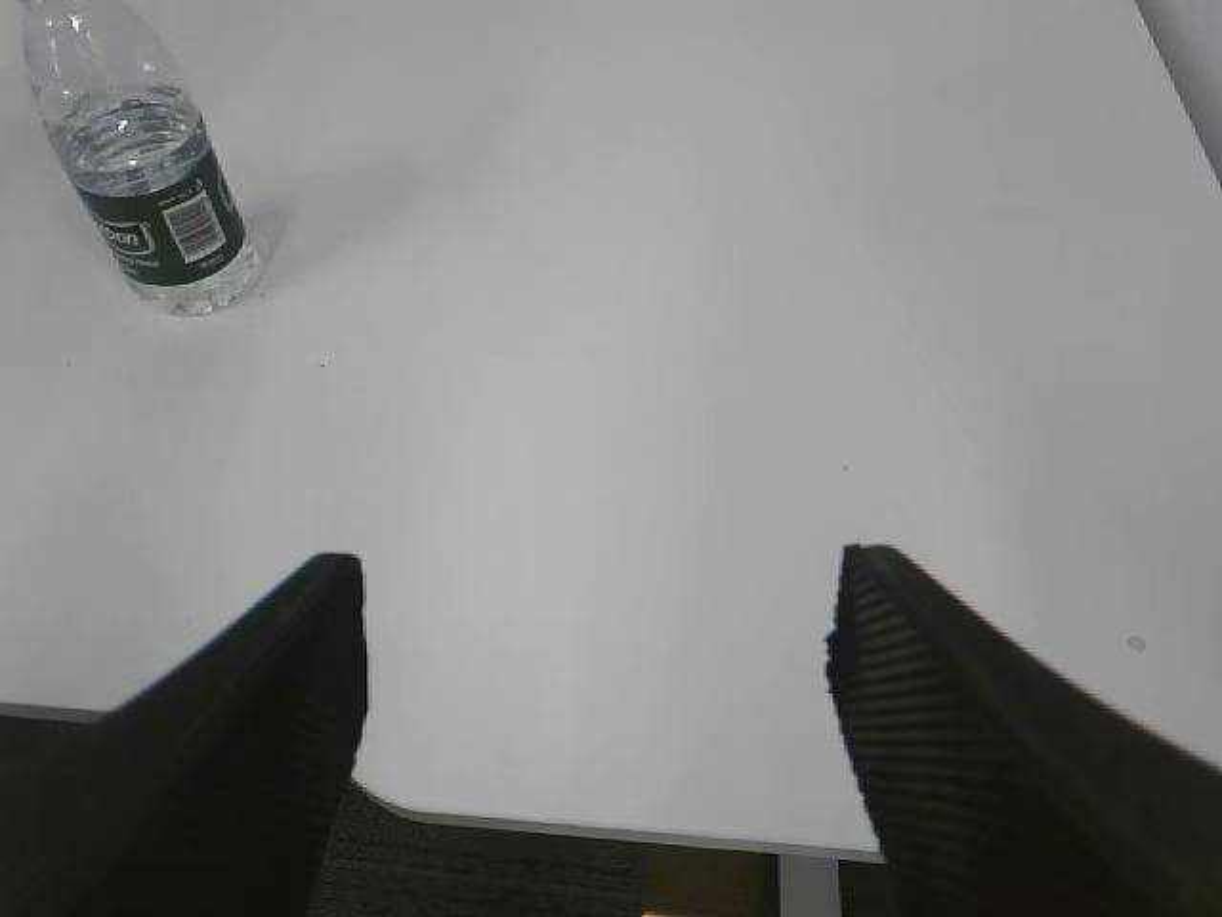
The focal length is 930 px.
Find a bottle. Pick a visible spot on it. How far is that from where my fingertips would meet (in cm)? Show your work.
Where the fingertips would meet: at (606, 619), depth ≈ 12.1 cm
Bottle: at (159, 182), depth ≈ 37.9 cm
Ahead = object depth - fingertip depth = 37.9 - 12.1 = 25.8 cm
Right of the fingertips ≈ -18.2 cm
Down from the fingertips ≈ -12.2 cm
Straight-line distance = sqrt(ahead^2 + right^2 + down^2) = sqrt(25.8^2 + (-18.2)^2 + (-12.2)^2) = 33.8 cm
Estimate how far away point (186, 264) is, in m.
0.41
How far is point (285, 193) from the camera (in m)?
0.48
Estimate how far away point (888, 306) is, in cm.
46.2
